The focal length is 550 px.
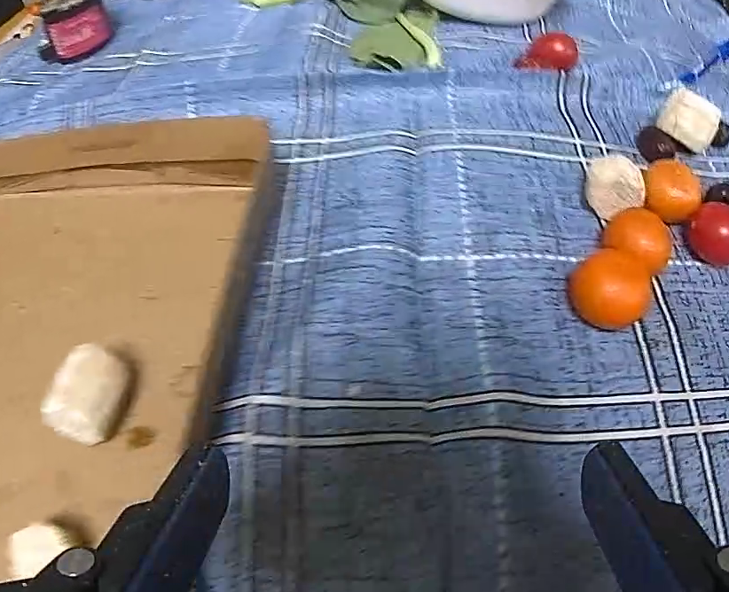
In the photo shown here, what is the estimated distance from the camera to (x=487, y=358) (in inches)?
7.96

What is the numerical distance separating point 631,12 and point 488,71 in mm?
212

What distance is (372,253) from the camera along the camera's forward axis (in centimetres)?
23.6

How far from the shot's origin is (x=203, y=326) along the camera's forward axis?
0.219m

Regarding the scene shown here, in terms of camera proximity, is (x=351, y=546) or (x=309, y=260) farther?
(x=309, y=260)

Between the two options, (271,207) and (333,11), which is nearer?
(271,207)

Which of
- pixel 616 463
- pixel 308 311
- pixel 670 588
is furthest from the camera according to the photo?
pixel 308 311

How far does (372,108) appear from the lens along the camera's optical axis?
0.304 m

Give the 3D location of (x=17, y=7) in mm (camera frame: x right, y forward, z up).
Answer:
(-896, 1033, 724)

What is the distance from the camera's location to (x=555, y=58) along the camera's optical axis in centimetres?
31.7

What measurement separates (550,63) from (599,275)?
19.0cm

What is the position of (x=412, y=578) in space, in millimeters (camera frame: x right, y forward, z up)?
(14, 156, -89)

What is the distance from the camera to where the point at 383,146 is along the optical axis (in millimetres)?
282

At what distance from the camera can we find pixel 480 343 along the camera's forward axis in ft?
0.678

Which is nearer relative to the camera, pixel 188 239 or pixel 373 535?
pixel 373 535

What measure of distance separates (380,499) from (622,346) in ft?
0.374

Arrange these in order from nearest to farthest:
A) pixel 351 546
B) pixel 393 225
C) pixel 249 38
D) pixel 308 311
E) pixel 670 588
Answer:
pixel 670 588
pixel 351 546
pixel 308 311
pixel 393 225
pixel 249 38

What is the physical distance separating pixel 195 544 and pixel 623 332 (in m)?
0.183

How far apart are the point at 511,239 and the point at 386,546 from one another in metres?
0.143

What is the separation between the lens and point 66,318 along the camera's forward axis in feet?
0.737

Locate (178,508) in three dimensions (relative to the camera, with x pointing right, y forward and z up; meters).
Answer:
(-0.033, 0.087, -0.037)

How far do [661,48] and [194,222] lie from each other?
365mm

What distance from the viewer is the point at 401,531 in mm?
166
